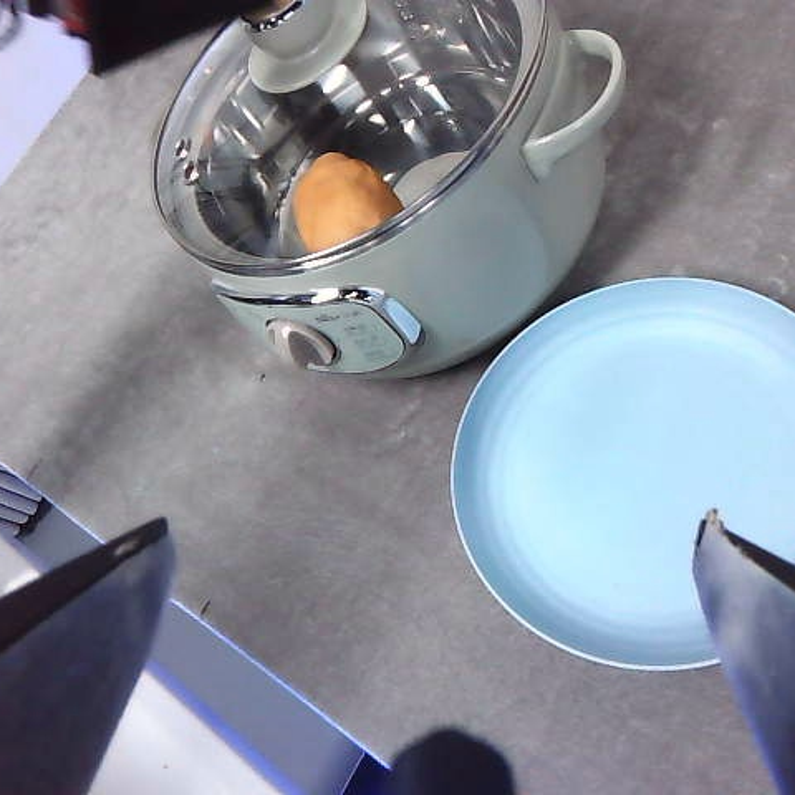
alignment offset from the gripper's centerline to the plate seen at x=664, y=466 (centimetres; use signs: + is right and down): [11.7, 10.0]
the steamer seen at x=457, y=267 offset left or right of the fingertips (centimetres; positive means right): 1.1
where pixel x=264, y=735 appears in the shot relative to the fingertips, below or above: below
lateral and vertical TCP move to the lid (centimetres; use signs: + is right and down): [-2.9, -7.5]
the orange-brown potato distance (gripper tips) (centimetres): 31.2
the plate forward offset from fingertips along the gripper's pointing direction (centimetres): 22.8
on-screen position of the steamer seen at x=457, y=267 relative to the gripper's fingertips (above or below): above
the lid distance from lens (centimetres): 51.4
